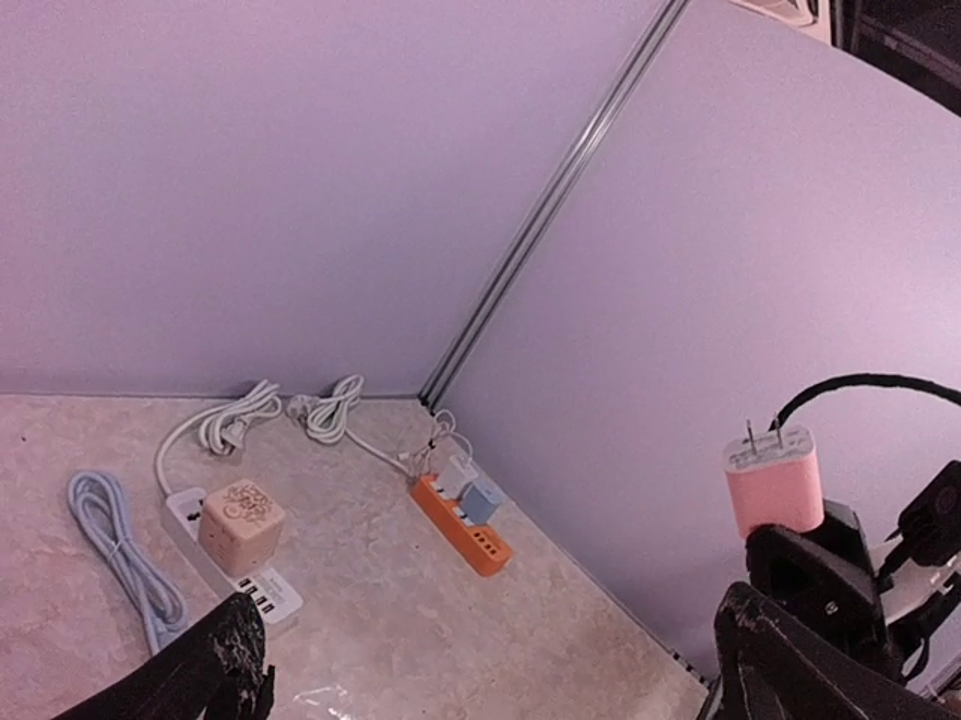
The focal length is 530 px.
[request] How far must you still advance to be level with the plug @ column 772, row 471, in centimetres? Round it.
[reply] 9
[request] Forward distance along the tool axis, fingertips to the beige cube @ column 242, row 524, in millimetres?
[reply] 225
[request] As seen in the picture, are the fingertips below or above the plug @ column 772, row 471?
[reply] below
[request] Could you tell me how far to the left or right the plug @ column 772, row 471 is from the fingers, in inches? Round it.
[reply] 5 right
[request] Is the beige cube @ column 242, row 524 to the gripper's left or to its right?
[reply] left
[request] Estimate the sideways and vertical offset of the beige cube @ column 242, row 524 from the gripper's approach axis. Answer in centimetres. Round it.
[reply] 19 left, 20 down
